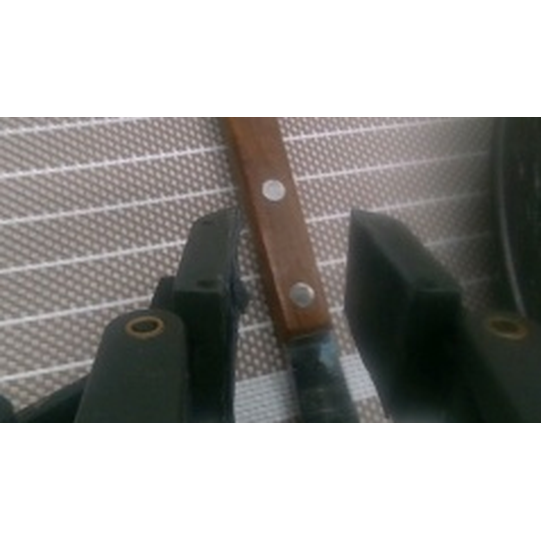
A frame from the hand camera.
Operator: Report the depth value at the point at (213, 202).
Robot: roughly 0.130 m
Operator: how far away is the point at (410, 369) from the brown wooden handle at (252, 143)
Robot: roughly 0.077 m
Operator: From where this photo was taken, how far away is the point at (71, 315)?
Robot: roughly 0.114 m
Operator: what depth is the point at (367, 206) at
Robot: roughly 0.140 m
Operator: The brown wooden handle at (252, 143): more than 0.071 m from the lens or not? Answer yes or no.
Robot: yes
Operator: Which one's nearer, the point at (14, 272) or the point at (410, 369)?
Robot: the point at (410, 369)
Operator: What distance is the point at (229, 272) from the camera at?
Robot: roughly 0.082 m
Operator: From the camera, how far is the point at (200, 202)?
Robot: roughly 0.130 m
